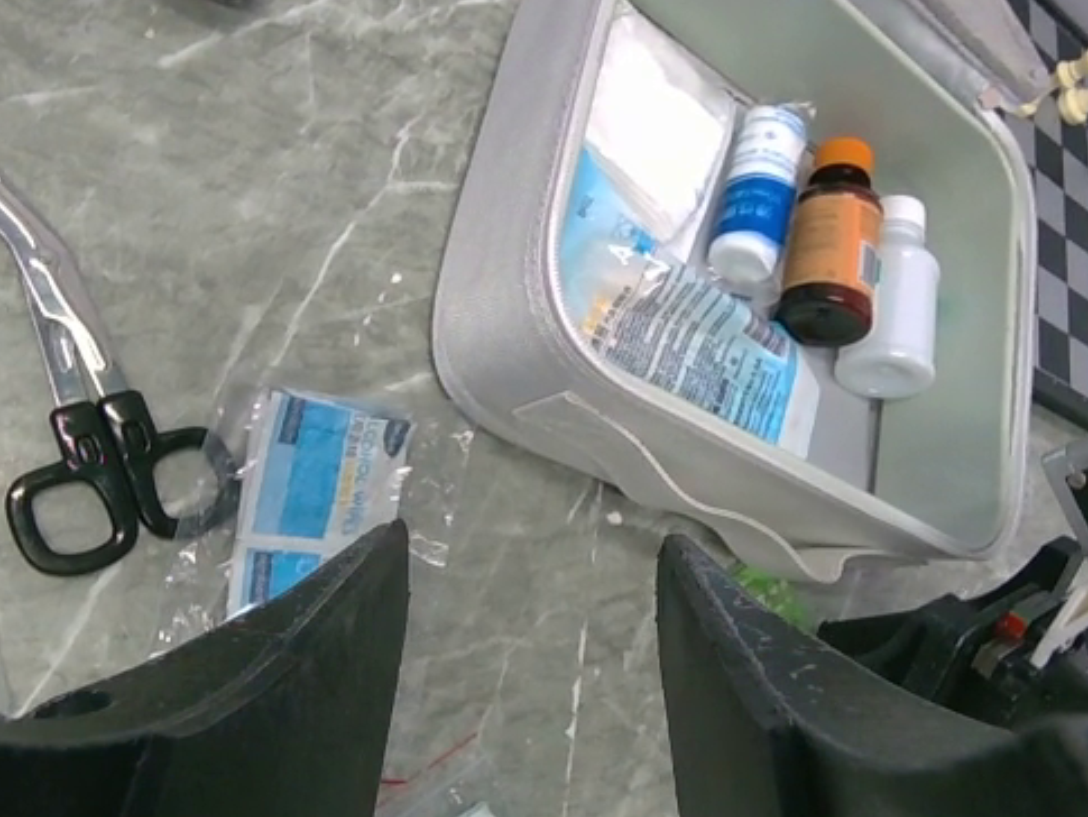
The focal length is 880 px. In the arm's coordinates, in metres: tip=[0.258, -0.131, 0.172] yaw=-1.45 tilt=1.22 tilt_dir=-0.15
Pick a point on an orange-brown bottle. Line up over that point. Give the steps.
Orange-brown bottle: pixel (831, 256)
Where the gripper would land: (251, 599)
Error right in the image ≈ 0.224 m
Error up in the image ≈ 0.161 m
Image right, in the arm's axes = (cos(yaw), sin(yaw)) = (cos(-1.45), sin(-1.45)) = (0.121, -0.993)
Image up, in the arm's axes = (-sin(yaw), cos(yaw)) = (0.993, 0.121)
Move = error right * image right + error up * image up = 0.224 * (0.121, -0.993) + 0.161 * (0.993, 0.121) = (0.187, -0.203) m
Goal = tip + move = (0.258, -0.131) + (0.187, -0.203) = (0.445, -0.334) m
Distance to move = sqrt(0.187^2 + (-0.203)^2) = 0.276 m
Already lined up (within 0.02 m)? 0.276 >= 0.02, so no
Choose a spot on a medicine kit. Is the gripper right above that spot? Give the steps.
Medicine kit: pixel (916, 481)
Where the gripper would land: (251, 599)
Error right in the image ≈ 0.291 m
Error up in the image ≈ 0.069 m
Image right, in the arm's axes = (cos(yaw), sin(yaw)) = (cos(-1.45), sin(-1.45)) = (0.121, -0.993)
Image up, in the arm's axes = (-sin(yaw), cos(yaw)) = (0.993, 0.121)
Move = error right * image right + error up * image up = 0.291 * (0.121, -0.993) + 0.069 * (0.993, 0.121) = (0.104, -0.281) m
Goal = tip + move = (0.258, -0.131) + (0.104, -0.281) = (0.362, -0.412) m
Distance to move = sqrt(0.104^2 + (-0.281)^2) = 0.300 m
Lined up (within 0.02 m)? 0.300 >= 0.02, so no
